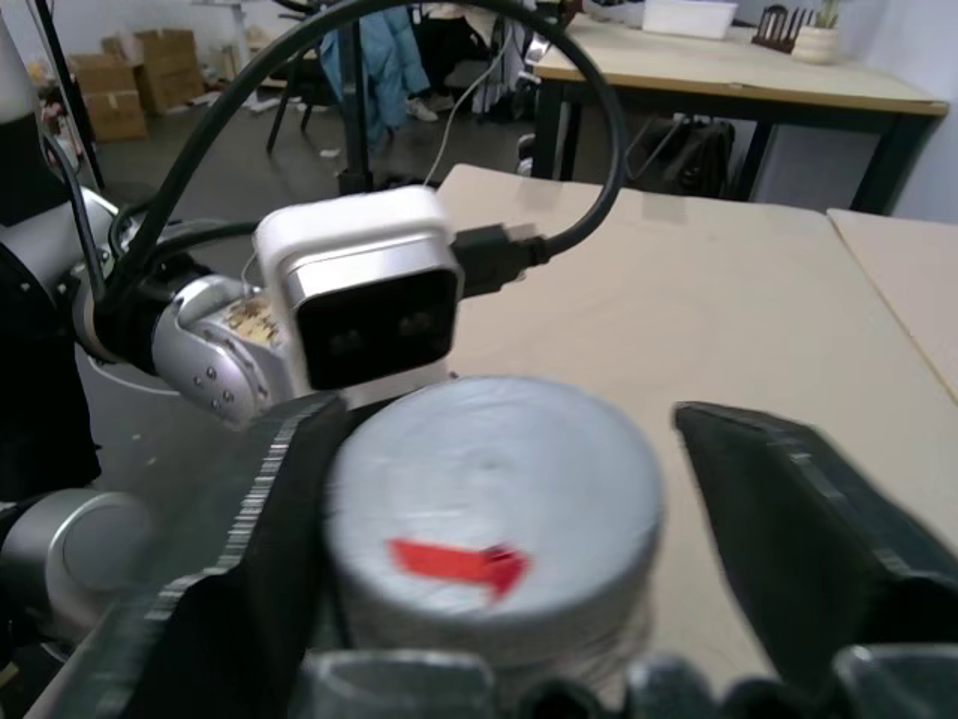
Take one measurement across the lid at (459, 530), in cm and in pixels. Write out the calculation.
True span ~ 4.4 cm
Opposite edges: (326, 514), (656, 555)
Span in pixels = sqrt((656 - 326)**2 + (555 - 514)**2) = 333 px
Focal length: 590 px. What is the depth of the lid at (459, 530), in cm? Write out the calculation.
Distance from the camera = focal length * true span / span in pixels = 590 * 4.4 / 333 = 7.8 cm
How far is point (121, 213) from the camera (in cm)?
26.3
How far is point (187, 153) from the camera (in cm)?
15.7
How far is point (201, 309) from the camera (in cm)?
24.3
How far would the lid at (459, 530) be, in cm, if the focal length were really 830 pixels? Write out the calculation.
Distance from the camera = focal length * true span / span in pixels = 830 * 4.4 / 333 = 11.0 cm
